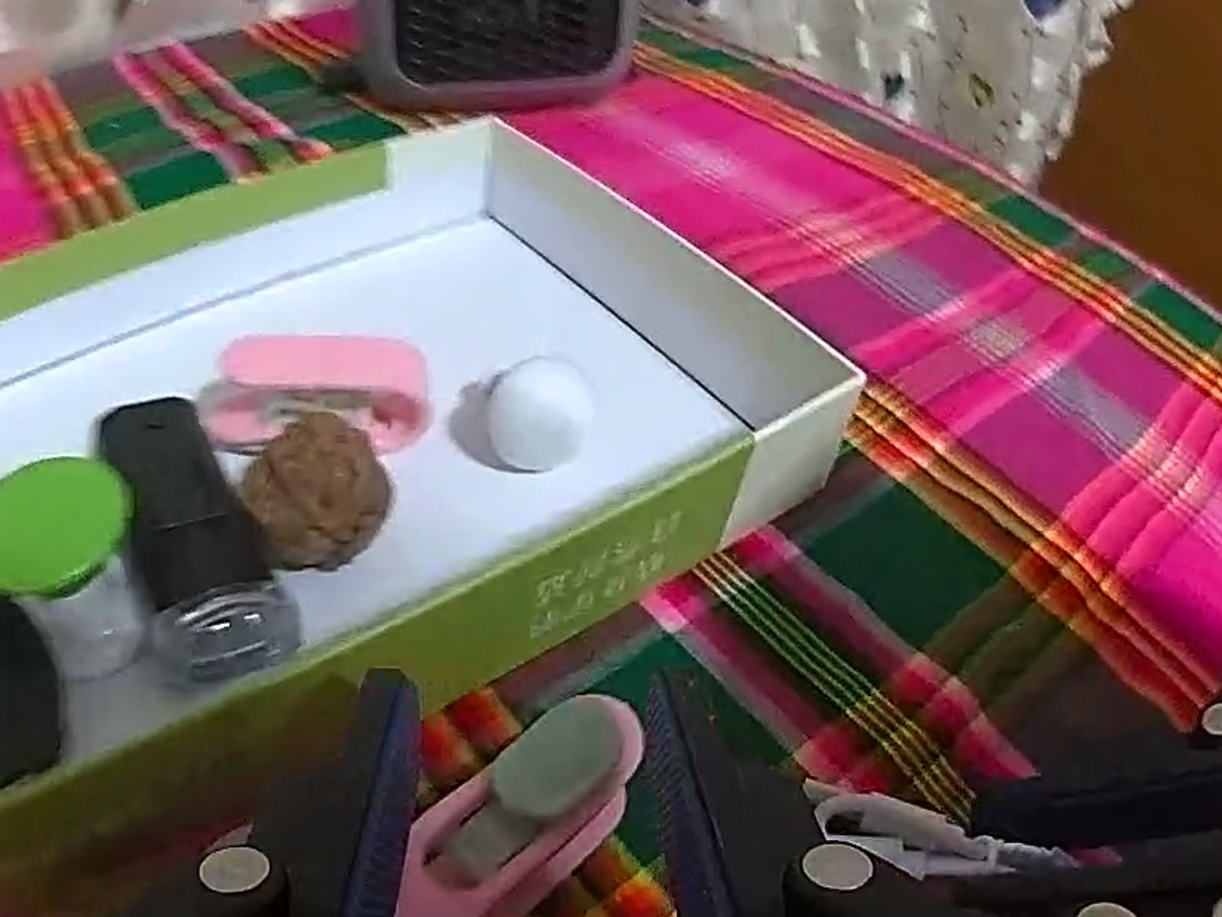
Q: Is the width of the white ball above 4 centimetres? True or false?
A: False.
Q: Width of the walnut please. Use cm. Leave out the unit.
A: 2.6
